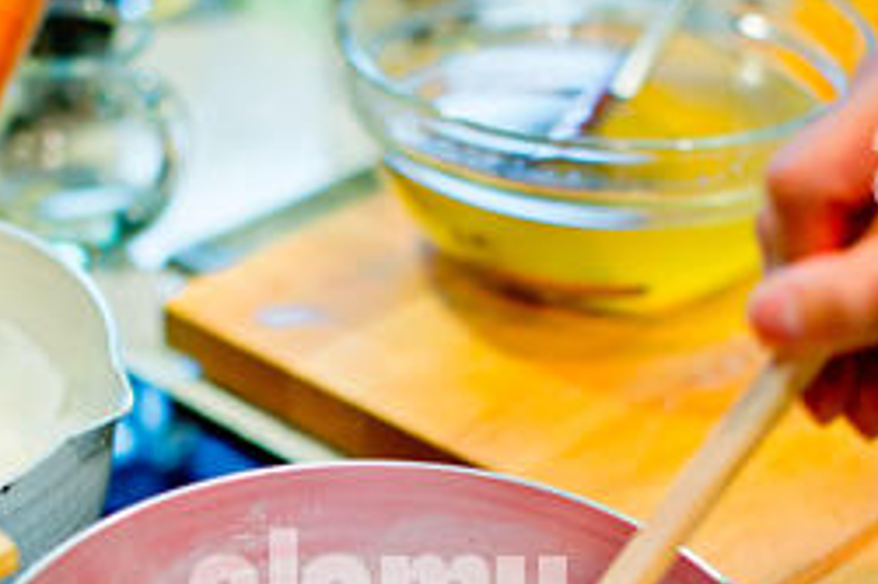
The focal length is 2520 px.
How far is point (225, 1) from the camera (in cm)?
125.3
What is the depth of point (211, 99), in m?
1.150
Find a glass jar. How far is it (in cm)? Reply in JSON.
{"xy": [85, 134], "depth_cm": 102.8}
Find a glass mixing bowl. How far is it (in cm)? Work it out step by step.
Pixel: (543, 71)
Endpoints: (362, 106), (823, 106)
Size in the image = 823 - 362 = 461 px
True size ~ 17.6 cm
Depth = focal length * true size / size in the image = 2520 * 17.6 / 461 = 96.2 cm
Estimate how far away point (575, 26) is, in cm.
103.3
